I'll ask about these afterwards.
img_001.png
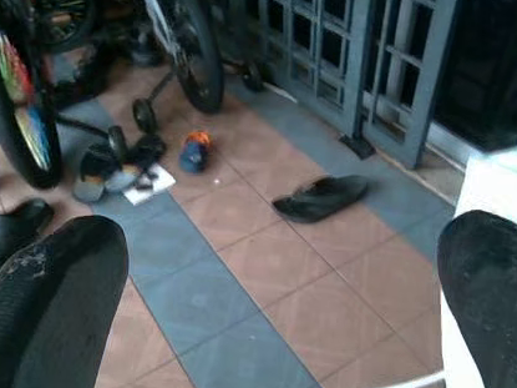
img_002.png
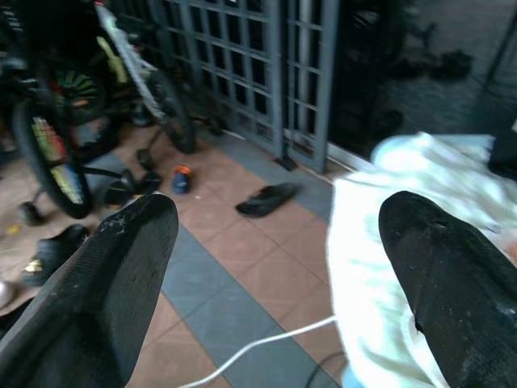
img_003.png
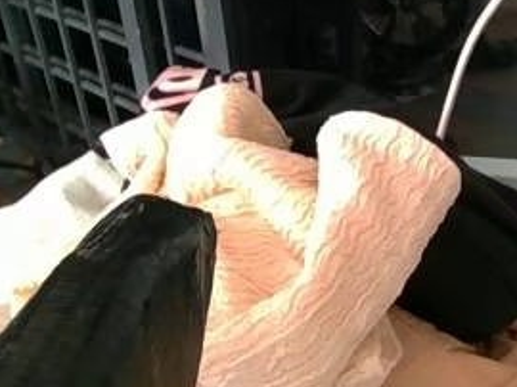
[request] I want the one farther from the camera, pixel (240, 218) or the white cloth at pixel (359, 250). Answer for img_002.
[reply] pixel (240, 218)
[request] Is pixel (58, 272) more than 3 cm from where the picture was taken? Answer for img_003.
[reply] yes
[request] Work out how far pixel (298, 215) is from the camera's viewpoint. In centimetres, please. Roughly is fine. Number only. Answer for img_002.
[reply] 112
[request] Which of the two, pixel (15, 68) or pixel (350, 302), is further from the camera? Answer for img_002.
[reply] pixel (15, 68)
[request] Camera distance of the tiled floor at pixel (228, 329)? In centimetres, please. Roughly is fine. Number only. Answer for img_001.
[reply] 97
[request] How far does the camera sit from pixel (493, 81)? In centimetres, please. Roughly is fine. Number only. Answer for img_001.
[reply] 112
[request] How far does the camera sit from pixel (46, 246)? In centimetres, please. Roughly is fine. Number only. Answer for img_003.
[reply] 48
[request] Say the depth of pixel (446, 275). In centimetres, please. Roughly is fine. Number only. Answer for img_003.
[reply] 31
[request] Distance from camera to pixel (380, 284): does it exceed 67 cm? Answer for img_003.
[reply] no
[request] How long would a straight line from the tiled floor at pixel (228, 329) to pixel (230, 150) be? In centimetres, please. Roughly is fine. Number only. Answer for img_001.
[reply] 53
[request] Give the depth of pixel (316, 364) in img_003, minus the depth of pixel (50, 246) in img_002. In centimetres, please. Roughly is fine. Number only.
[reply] -76
